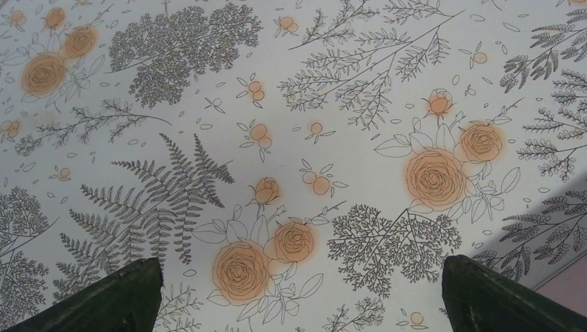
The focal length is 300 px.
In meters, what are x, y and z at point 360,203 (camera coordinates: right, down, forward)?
(0.045, 0.026, 0.204)

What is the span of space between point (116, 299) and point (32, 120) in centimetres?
25.3

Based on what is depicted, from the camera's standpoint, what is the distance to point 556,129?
0.202m

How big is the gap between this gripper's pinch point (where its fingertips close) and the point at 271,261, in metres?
0.112

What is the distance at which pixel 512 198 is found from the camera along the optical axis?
19.5 cm

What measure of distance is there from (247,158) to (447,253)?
0.149 metres

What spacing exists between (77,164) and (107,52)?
0.319ft

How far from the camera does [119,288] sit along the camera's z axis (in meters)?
0.073

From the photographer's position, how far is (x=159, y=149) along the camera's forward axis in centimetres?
22.7

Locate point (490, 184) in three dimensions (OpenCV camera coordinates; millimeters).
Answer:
(131, 13, 198)

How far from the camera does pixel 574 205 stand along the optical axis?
191 millimetres

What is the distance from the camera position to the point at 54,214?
0.224m

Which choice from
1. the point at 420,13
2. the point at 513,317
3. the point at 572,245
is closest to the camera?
the point at 513,317

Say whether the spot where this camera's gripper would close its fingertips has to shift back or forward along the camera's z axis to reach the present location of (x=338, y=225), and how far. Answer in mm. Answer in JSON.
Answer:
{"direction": "forward", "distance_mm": 107}

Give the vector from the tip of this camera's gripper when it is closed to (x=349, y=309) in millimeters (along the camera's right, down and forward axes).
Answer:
(33, 58, 95)

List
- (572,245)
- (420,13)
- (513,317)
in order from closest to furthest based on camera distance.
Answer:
(513,317) < (572,245) < (420,13)

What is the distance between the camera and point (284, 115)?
0.224 m

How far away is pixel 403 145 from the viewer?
21.0 centimetres

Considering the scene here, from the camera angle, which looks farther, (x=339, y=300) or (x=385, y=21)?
(x=385, y=21)

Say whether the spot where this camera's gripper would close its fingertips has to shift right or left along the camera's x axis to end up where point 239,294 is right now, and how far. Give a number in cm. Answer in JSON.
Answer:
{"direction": "left", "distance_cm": 3.9}

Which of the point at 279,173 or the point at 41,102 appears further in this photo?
the point at 41,102

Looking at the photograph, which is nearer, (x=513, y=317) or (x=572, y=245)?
(x=513, y=317)

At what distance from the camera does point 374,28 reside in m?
0.232

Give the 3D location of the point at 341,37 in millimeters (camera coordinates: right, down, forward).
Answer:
(37, -100, 233)

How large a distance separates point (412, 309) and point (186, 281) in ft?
0.490

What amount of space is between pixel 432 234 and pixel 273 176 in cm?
11.4

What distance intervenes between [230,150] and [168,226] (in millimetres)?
70
